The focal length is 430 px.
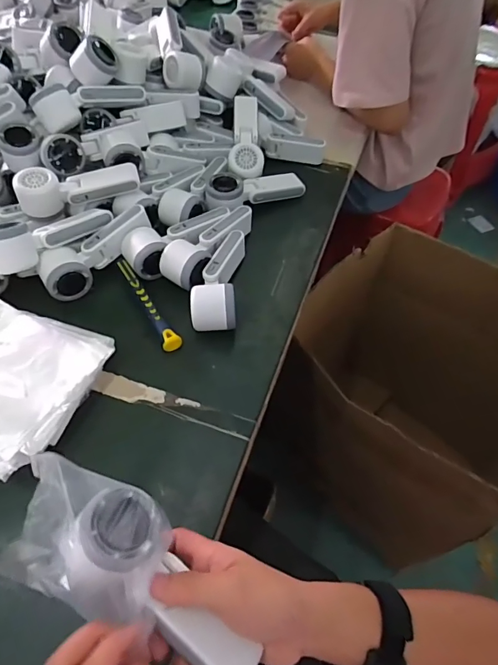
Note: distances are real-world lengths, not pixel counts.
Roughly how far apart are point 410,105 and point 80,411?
0.785 metres

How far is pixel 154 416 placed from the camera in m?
0.499

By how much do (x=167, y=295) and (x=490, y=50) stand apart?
5.368ft

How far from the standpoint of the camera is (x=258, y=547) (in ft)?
1.928

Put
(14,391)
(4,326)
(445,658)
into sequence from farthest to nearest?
(4,326) > (14,391) > (445,658)

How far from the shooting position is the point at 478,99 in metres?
1.457

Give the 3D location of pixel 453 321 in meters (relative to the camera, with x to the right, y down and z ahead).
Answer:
(0.462, -0.024, 0.977)

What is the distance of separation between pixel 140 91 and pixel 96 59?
73mm

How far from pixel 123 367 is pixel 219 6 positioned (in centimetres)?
112.2

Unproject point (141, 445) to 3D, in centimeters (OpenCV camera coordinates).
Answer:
(-12.0, 12.6, 48.3)

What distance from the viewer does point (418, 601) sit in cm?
36.9

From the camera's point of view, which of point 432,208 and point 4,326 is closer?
point 4,326

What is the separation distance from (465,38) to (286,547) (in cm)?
86.6

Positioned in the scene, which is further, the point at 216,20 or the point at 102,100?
the point at 216,20

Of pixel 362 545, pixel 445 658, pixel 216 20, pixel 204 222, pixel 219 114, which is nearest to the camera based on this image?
pixel 445 658

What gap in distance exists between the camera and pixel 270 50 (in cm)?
89.4

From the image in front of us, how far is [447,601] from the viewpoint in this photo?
0.368 meters

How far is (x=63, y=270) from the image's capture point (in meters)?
0.555

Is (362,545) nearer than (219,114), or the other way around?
(219,114)

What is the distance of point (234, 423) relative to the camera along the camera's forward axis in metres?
0.497

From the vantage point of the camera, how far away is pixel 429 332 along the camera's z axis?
1.065 m

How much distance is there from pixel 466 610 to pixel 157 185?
63.8cm

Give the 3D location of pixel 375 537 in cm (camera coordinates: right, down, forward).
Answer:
(28.1, 45.4, 95.7)
